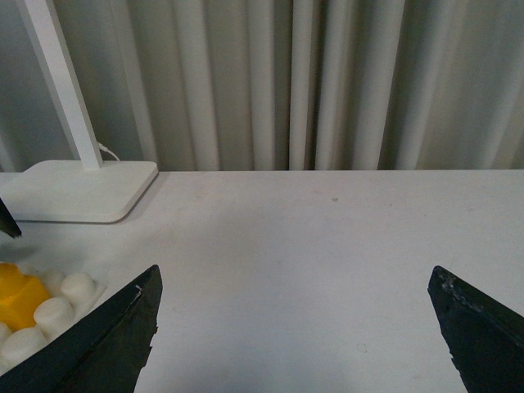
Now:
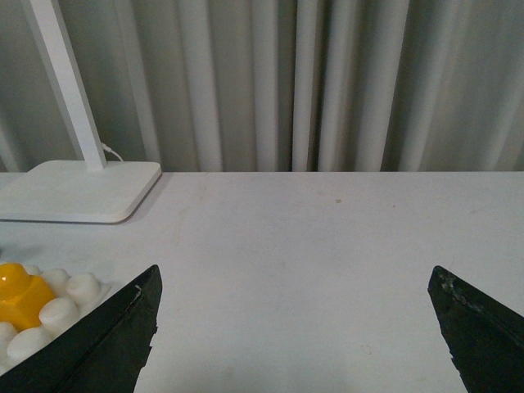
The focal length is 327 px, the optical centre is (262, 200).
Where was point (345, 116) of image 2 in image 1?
[341, 115]
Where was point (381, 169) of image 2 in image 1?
[377, 167]
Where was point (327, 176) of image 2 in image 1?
[323, 175]
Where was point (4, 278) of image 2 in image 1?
[1, 279]
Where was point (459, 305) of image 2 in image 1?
on the gripper
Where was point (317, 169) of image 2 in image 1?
[314, 167]
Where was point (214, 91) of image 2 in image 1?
[211, 90]
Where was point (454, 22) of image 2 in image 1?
[450, 21]
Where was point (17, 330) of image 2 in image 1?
[11, 330]
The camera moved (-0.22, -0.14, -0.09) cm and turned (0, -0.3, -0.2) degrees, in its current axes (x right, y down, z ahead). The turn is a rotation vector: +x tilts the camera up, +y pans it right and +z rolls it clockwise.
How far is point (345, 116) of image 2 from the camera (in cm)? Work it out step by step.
In image 1: (341, 115)
Lens distortion: small
Without the rotation = (341, 115) rotated by (0, 0.3, 0.2) degrees = (343, 115)
Shift in x = 343 - 345 = -2 px, too small to triangulate
Estimated depth ≈ 53.3 cm
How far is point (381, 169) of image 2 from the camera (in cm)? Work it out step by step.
In image 1: (377, 167)
Lens distortion: small
Without the rotation = (377, 167) rotated by (0, 0.3, 0.2) degrees = (379, 167)
Shift in x = 379 - 381 = -2 px, too small to triangulate
Estimated depth ≈ 58.5 cm
